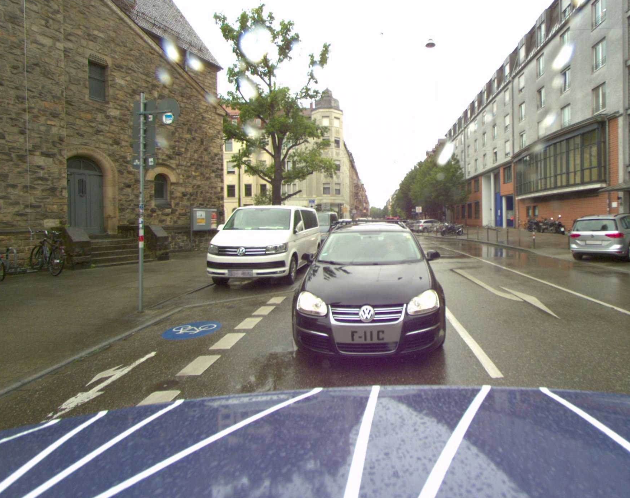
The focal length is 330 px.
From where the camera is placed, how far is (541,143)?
21878 millimetres

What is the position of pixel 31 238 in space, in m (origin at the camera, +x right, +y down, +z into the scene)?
(-7.64, -0.38, 10.82)

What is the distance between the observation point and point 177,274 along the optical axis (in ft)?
34.9

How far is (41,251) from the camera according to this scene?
10.3 m

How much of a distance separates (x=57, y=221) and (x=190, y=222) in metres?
4.80

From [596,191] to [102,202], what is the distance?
2583 cm

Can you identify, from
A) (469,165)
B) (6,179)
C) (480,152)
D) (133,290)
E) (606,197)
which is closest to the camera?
(133,290)

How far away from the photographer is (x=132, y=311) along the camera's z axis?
22.3ft

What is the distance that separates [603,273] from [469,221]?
132 feet

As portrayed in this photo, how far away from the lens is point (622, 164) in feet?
50.1

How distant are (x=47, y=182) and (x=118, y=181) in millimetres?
2623

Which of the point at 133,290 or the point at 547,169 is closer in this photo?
the point at 133,290

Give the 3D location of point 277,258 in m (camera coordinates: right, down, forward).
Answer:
(-0.72, 0.18, 7.47)

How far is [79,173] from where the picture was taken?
1285 centimetres

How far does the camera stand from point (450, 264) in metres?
11.2

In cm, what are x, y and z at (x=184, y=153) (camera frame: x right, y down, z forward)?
(-549, -424, 1544)

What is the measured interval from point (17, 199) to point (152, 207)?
14.2 ft

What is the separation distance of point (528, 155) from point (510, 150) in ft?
22.5

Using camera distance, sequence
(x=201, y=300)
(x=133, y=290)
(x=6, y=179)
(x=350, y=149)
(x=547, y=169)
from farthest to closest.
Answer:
(x=350, y=149), (x=547, y=169), (x=6, y=179), (x=133, y=290), (x=201, y=300)

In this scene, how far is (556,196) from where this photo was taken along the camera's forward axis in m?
22.4

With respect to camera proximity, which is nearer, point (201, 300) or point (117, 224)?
point (201, 300)

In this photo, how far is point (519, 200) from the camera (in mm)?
28521
